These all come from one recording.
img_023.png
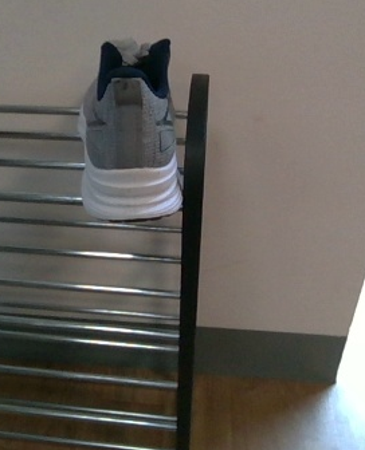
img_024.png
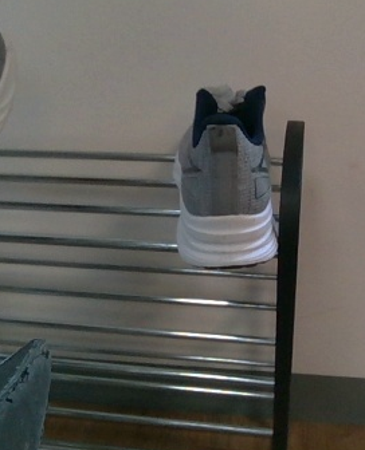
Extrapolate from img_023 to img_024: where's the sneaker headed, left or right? right
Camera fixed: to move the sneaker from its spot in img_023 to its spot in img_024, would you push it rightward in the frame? yes
